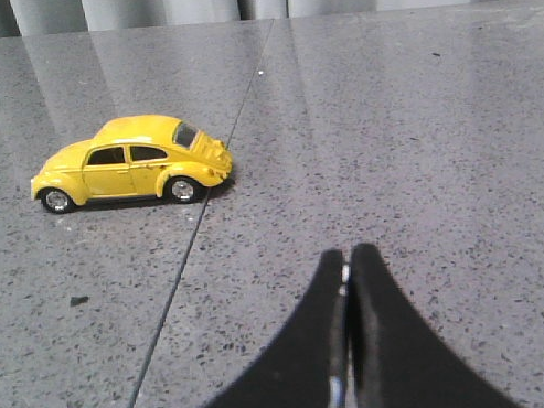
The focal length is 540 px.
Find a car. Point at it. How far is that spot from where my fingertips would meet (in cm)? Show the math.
Where the fingertips would meet: at (359, 288), depth ~ 11.7 cm
Car: at (134, 164), depth ~ 29.3 cm
Ahead = object depth - fingertip depth = 29.3 - 11.7 = 17.6 cm
Right of the fingertips ~ -11.6 cm
Down from the fingertips ~ -1.8 cm
Distance = sqrt(ahead**2 + right**2 + down**2) = sqrt(17.6**2 + (-11.6)**2 + (-1.8)**2) = 21.2 cm
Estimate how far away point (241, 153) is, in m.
0.352
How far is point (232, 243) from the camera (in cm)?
26.7
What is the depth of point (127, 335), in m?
0.217
